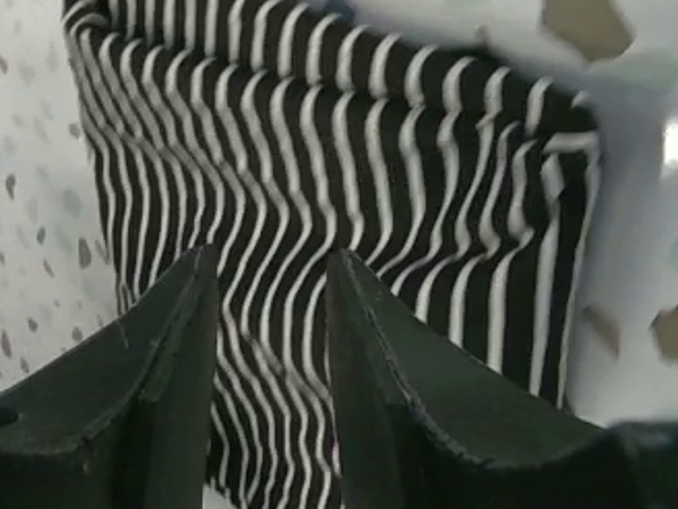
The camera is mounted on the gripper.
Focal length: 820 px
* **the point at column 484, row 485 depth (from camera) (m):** 0.043
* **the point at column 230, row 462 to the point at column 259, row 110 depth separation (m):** 0.109
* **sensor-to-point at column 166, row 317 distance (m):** 0.106
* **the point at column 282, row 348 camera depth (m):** 0.265
